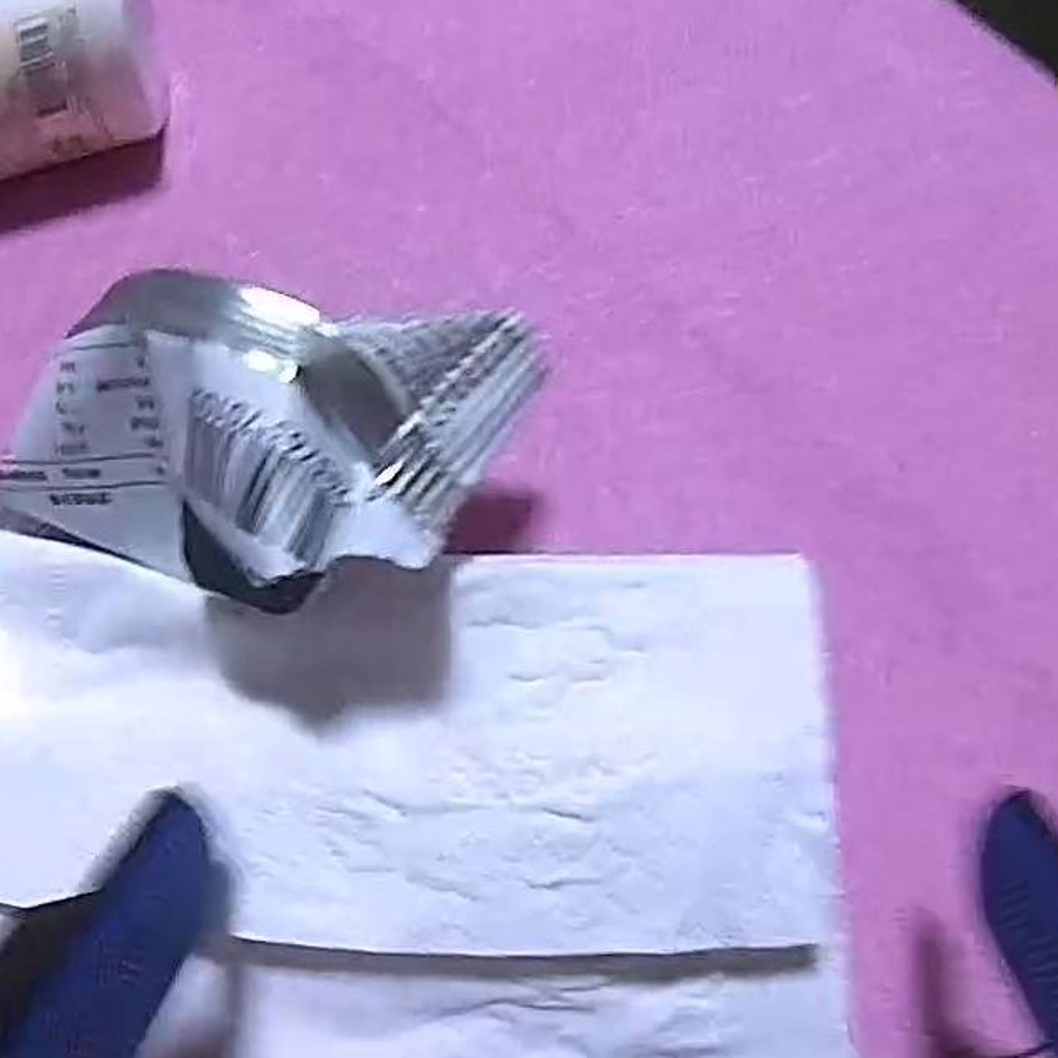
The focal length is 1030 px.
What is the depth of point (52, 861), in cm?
12.5
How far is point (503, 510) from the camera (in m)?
0.161
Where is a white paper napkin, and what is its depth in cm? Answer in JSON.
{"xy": [468, 908], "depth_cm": 11.8}
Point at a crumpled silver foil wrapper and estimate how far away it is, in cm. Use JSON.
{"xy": [268, 440], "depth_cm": 11.4}
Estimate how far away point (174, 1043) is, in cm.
11.9
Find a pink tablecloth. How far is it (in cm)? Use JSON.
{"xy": [686, 106], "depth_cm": 21.1}
